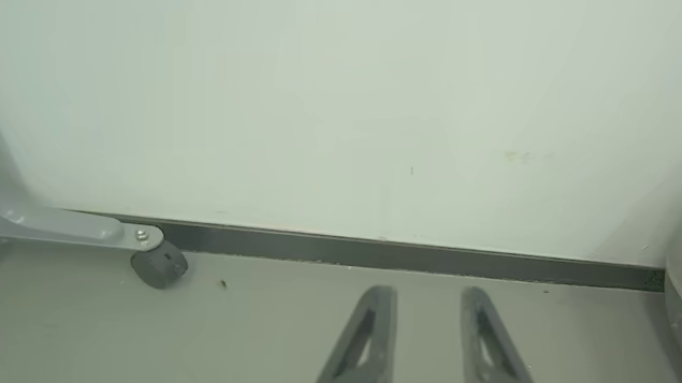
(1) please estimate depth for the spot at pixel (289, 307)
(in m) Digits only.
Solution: 0.704
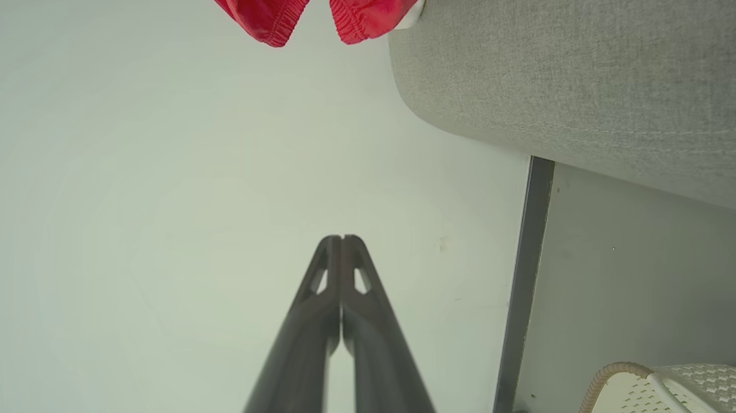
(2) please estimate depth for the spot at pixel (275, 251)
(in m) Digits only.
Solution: 0.649
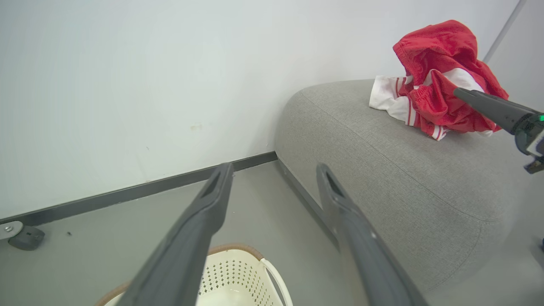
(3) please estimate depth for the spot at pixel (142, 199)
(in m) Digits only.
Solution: 0.625
